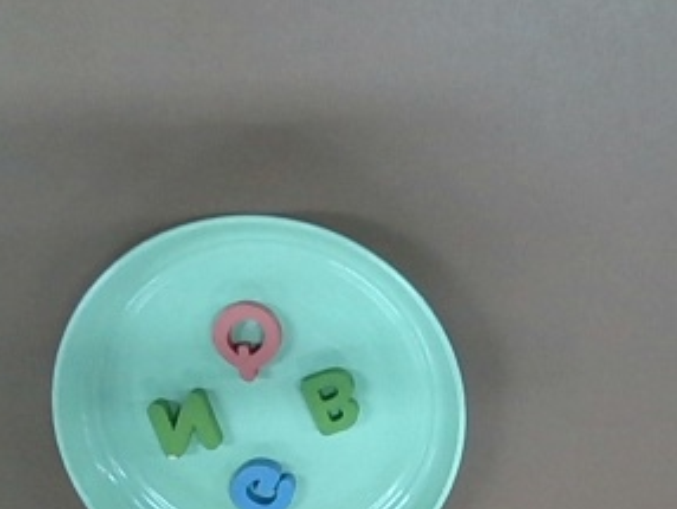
In this image, the depth of the pale green plate seen at 119,339 is roughly 45.4 cm.
Measured from the camera, the spot at pixel 119,332 is 45.3 cm away.
From the blue letter seen at 266,488 to the pale green plate seen at 119,339 it is 10.5 cm.
In the real scene, the red letter seen at 244,339 and the spot at pixel 57,105 are separated by 13.7 cm, point to point.
The red letter seen at 244,339 has a depth from the camera of 45.3 cm.
Seen from the camera, the blue letter seen at 266,488 lies at a depth of 46.5 cm.
The spot at pixel 396,365 has a depth from the camera of 44.7 cm.
